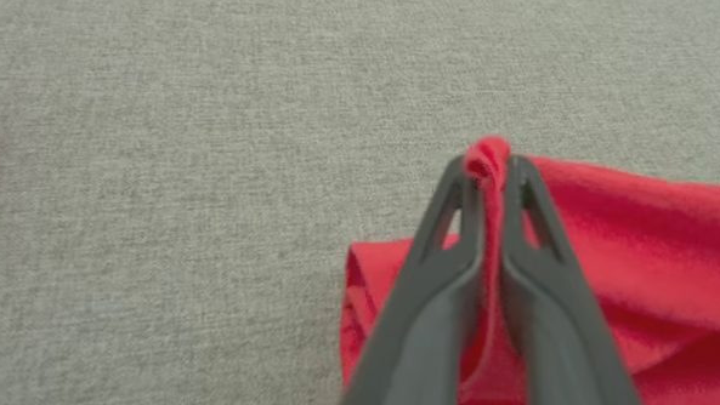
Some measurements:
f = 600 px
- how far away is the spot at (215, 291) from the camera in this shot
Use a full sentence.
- Judging by eye, the spot at (215, 291) is 6 inches from the camera.
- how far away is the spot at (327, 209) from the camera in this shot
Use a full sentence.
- Judging by eye, the spot at (327, 209) is 7 inches from the camera.
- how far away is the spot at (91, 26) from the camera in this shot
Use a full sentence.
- Judging by eye, the spot at (91, 26) is 9 inches from the camera.
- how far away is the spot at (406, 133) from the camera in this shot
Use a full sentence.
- Judging by eye, the spot at (406, 133) is 8 inches from the camera.
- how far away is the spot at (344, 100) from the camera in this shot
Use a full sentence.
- Judging by eye, the spot at (344, 100) is 8 inches from the camera.
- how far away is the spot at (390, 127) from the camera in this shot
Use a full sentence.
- Judging by eye, the spot at (390, 127) is 8 inches from the camera.
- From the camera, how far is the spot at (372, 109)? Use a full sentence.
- The estimated depth of the spot at (372, 109) from the camera is 8 inches.
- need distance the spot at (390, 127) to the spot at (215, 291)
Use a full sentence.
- The spot at (390, 127) and the spot at (215, 291) are 3 inches apart.
